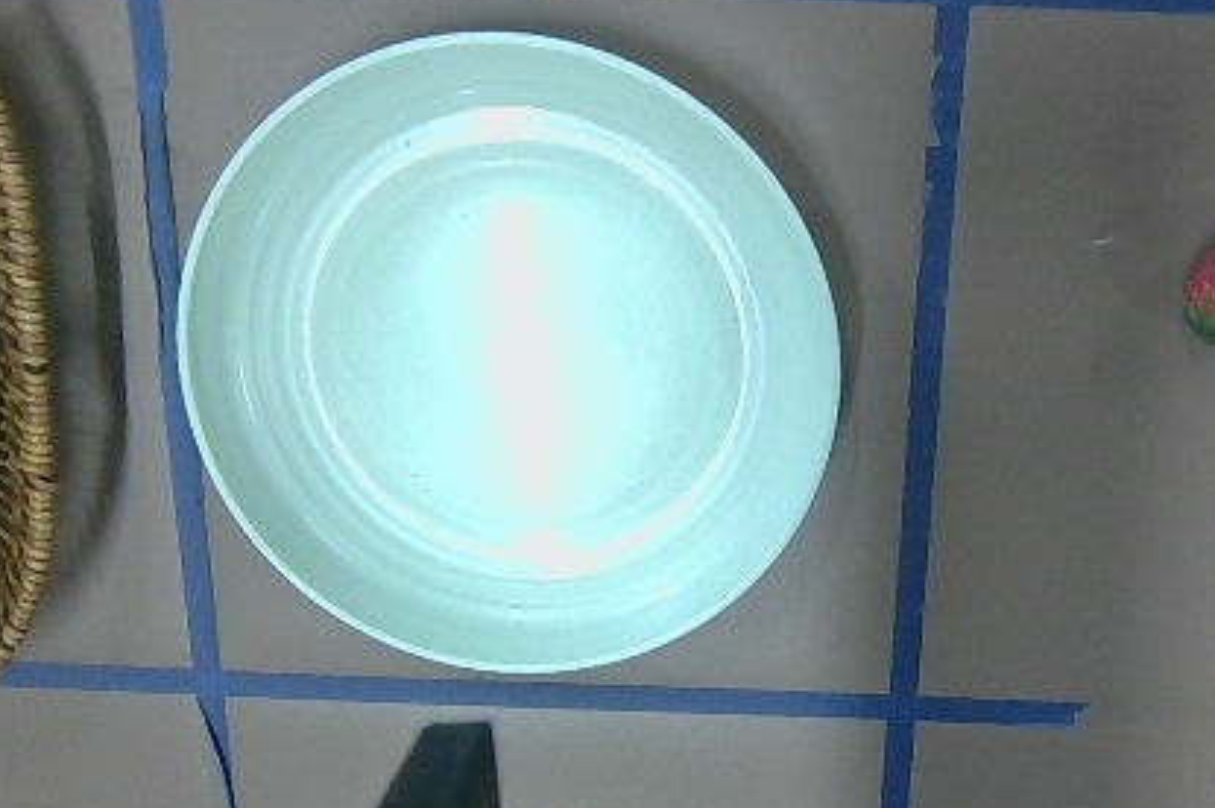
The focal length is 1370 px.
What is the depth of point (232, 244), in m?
0.402
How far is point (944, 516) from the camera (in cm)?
44.8
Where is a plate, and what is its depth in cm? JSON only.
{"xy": [507, 320], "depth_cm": 42.1}
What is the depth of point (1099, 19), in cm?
40.0
